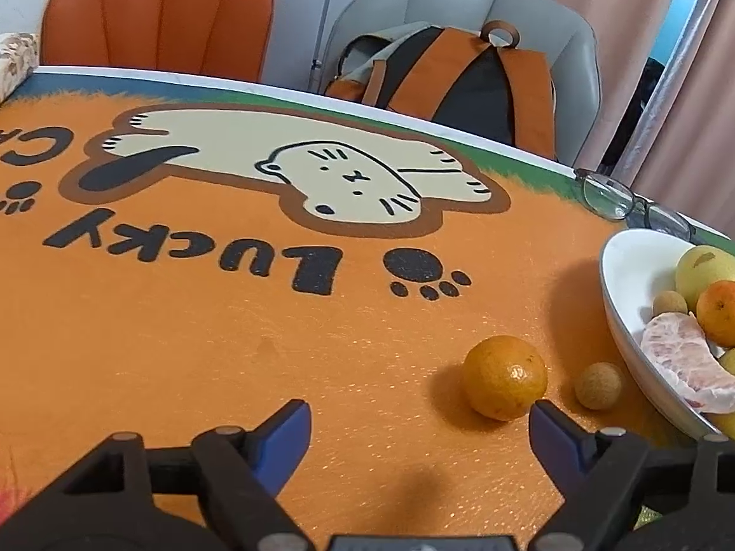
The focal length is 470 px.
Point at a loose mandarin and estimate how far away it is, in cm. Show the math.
Location: (502, 377)
Endpoints: (472, 409), (533, 346)
Span in pixels = sqrt((533 - 472)^2 + (409 - 346)^2) = 88 px
Real span ≈ 4.0 cm
Distance from the camera = focal length * real span / span in pixels = 470 * 4.0 / 88 = 21.4 cm
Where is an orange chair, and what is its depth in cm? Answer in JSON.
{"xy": [161, 1], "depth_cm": 70.6}
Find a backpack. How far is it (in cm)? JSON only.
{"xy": [457, 81], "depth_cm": 65.5}
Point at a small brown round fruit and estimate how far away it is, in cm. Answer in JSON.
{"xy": [597, 385], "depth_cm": 22.7}
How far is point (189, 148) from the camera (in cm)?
31.6
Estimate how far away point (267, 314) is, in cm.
22.6
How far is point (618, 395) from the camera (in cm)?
22.8
